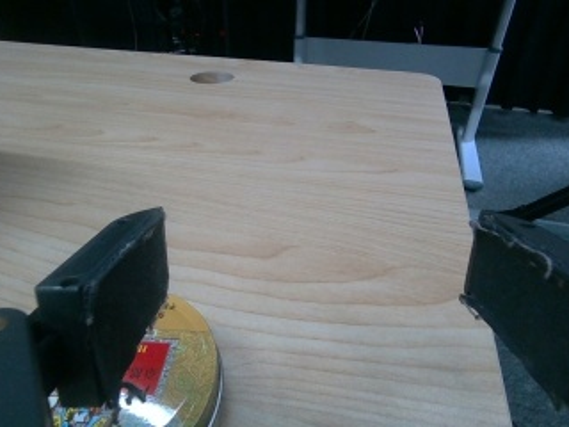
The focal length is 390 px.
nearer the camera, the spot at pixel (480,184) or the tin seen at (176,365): the tin seen at (176,365)
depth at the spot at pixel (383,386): 14 cm
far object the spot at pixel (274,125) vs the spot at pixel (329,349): the spot at pixel (274,125)
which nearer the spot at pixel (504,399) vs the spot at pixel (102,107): the spot at pixel (504,399)
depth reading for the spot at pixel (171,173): 26 cm
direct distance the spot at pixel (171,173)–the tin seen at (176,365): 17 cm
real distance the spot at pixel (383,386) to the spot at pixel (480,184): 149 cm
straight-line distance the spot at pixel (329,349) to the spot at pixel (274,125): 22 cm
